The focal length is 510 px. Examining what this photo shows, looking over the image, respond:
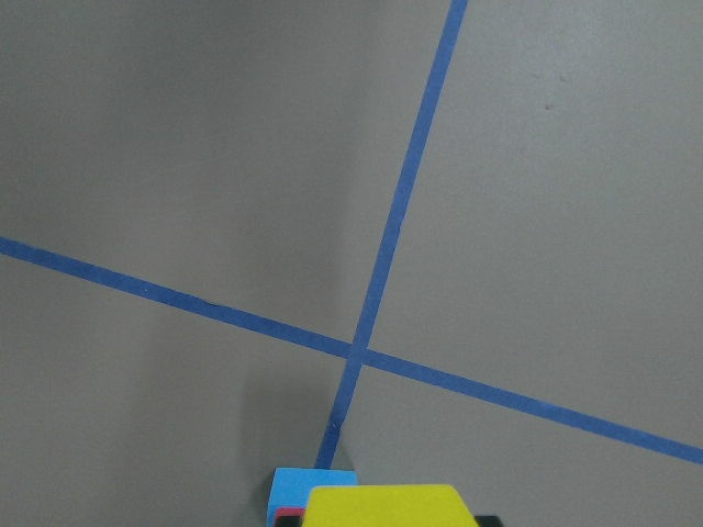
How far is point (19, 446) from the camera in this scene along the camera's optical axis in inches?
12.20

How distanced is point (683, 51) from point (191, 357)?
37.1 cm

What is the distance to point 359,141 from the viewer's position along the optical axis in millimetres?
320

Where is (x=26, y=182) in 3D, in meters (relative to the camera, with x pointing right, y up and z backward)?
(-0.198, 0.051, -0.311)

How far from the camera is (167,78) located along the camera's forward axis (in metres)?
0.315

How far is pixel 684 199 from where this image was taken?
329mm

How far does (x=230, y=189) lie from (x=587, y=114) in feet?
0.760

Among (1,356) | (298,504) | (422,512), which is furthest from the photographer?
(1,356)

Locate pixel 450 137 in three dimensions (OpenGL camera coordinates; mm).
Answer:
(63, 81, -322)

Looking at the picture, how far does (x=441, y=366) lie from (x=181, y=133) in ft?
0.712

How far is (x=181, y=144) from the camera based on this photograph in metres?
0.315

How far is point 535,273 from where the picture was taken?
1.064 ft

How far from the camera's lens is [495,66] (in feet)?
1.063

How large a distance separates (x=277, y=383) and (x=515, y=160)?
0.675ft

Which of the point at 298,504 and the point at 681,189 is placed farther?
the point at 681,189

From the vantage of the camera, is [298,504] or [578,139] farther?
[578,139]

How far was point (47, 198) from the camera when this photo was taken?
311 mm

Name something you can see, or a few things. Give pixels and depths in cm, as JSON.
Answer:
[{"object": "yellow block", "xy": [385, 504], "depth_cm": 15.6}, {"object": "blue block", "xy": [301, 486], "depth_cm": 29.0}]
